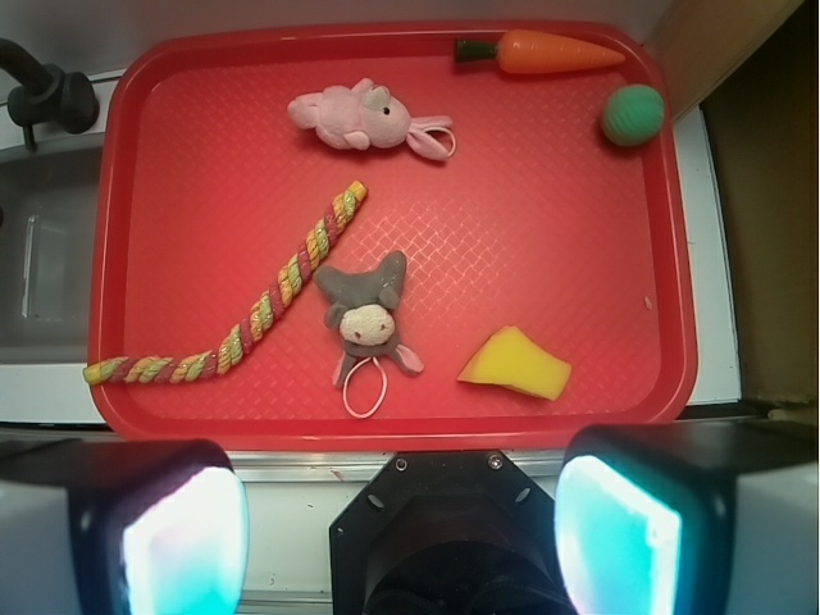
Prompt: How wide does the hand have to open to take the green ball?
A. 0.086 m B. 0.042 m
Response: B. 0.042 m

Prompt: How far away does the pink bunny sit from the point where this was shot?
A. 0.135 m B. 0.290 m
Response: B. 0.290 m

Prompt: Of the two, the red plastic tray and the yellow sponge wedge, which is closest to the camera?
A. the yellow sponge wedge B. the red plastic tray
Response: A. the yellow sponge wedge

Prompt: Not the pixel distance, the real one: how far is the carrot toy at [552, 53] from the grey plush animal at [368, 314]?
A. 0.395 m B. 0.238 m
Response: B. 0.238 m

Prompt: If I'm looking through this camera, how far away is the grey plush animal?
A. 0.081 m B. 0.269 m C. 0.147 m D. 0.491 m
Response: B. 0.269 m

